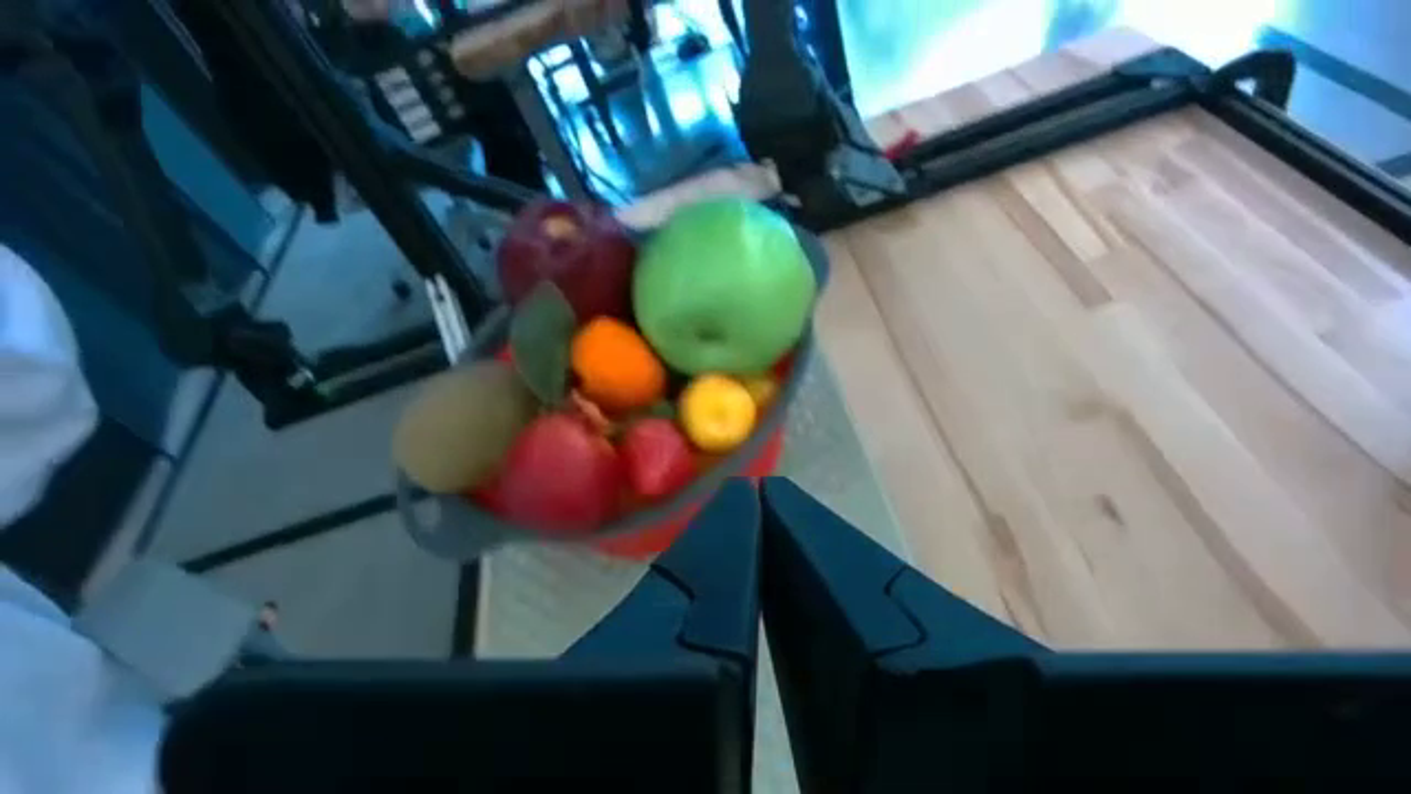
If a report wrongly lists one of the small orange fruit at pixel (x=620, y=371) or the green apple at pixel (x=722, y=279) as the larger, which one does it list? The small orange fruit
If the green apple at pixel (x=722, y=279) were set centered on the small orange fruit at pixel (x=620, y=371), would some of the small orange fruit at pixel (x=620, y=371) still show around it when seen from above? No
